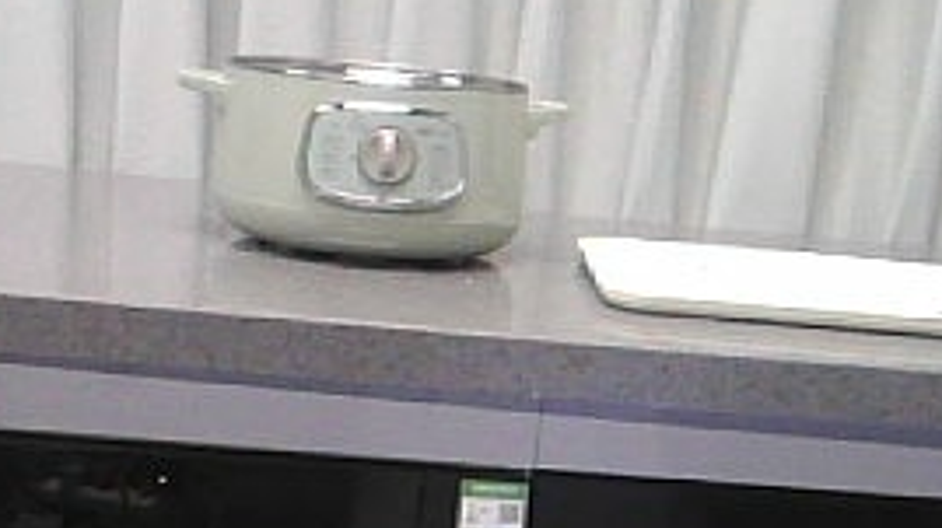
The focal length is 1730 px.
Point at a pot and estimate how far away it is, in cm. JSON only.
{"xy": [344, 159], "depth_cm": 122.5}
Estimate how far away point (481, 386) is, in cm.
104.2
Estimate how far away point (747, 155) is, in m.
1.683
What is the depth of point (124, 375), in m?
1.033
